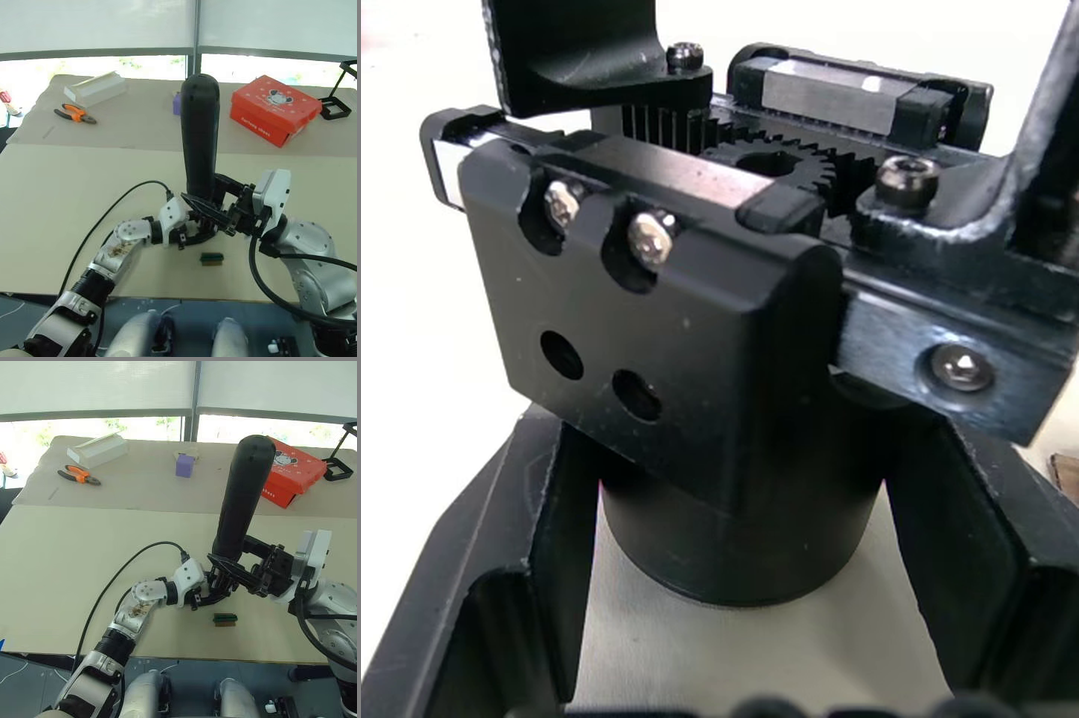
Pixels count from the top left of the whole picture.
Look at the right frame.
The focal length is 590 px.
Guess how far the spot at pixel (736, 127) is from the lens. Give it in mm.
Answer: 73 mm.
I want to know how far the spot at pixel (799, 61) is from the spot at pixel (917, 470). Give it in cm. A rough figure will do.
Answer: About 6 cm.
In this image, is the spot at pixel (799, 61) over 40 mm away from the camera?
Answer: Yep
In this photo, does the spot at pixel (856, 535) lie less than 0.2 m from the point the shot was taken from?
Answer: Yep
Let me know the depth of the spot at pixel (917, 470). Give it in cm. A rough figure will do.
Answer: I'd estimate 8 cm.
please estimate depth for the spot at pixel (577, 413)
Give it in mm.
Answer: Its depth is about 64 mm.
